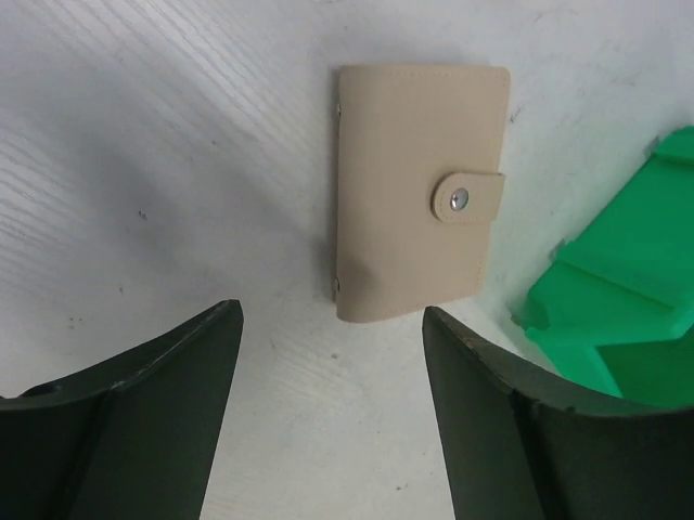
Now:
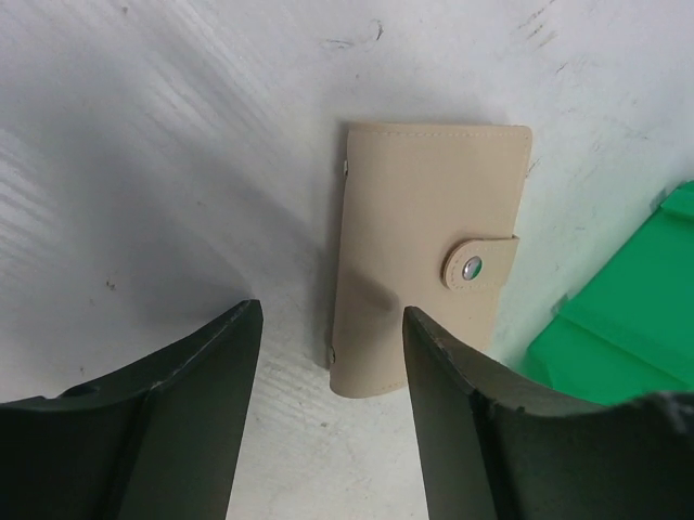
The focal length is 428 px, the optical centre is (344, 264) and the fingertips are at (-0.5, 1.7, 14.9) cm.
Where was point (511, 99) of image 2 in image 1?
[492, 47]
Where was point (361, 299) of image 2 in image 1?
[361, 231]
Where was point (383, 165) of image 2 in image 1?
[370, 103]
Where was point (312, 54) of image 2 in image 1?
[305, 8]
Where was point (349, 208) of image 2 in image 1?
[344, 147]
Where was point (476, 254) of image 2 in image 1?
[462, 185]
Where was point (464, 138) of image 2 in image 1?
[445, 77]
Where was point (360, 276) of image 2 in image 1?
[358, 211]
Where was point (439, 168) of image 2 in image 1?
[423, 105]
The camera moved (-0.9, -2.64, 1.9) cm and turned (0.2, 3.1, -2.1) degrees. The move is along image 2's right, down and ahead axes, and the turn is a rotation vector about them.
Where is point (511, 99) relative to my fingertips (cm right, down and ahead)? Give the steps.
Match in image 1: (492, 47)
Lens distortion: small
Without the rotation = (492, 47) rotated by (-0.2, -3.1, 2.1) degrees = (474, 58)
Shift in y = 58 - 99 = -41 px
Pixels from centre = 58 - 264 = -206 px
Depth = (focal length * move down - pixels from centre * move ahead) / shift = (428 * (-2.64) - (-206) * 1.9) / (-41) = (-1129.92 - (-391.4)) / (-41) = -738.52 / (-41) = 18.0 cm
Right of the camera = (x - centre x) * depth / focal length = (511 - 344) * 18.0 / 428 = 7.0 cm
Down from the camera = (y - centre y) * depth / focal length = (99 - 264) * 18.0 / 428 = -6.9 cm
Offset = (right, down, depth) - fingertips = (7.0, -6.9, 18.0) - (-0.5, 1.7, 14.9) = (7.5, -8.6, 3.1) cm
Is that point where the fingertips would close? no
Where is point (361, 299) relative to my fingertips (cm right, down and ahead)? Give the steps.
Match in image 1: (361, 231)
Lens distortion: small
Without the rotation = (361, 231) rotated by (-0.2, -3.1, 2.1) degrees = (339, 233)
Shift in y = 233 - 299 = -66 px
Pixels from centre = 233 - 264 = -31 px
Depth = (focal length * move down - pixels from centre * move ahead) / shift = (428 * (-2.64) - (-31) * 1.9) / (-66) = (-1129.92 - (-58.9)) / (-66) = -1071.02 / (-66) = 16.2 cm
Right of the camera = (x - centre x) * depth / focal length = (361 - 344) * 16.2 / 428 = 0.6 cm
Down from the camera = (y - centre y) * depth / focal length = (299 - 264) * 16.2 / 428 = 1.3 cm
Offset = (right, down, depth) - fingertips = (0.6, 1.3, 16.2) - (-0.5, 1.7, 14.9) = (1.1, -0.4, 1.3) cm
Is that point where the fingertips would close? maybe
